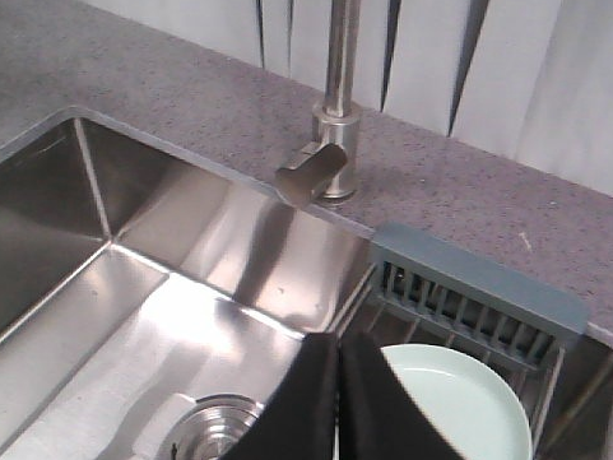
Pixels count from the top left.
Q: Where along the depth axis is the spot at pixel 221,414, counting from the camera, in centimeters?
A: Approximately 66.6 centimeters.
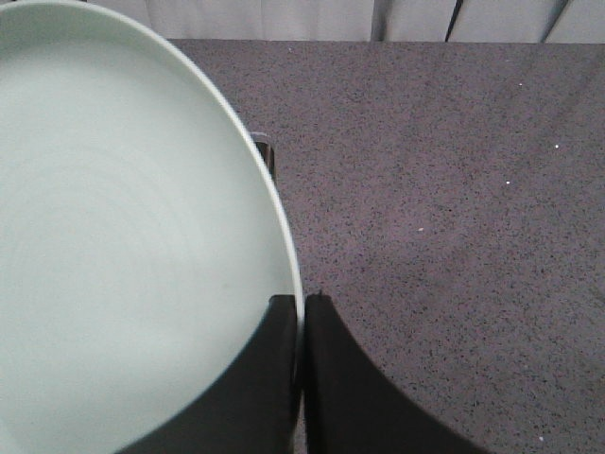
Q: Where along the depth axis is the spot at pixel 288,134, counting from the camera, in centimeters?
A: Approximately 53.2 centimeters.
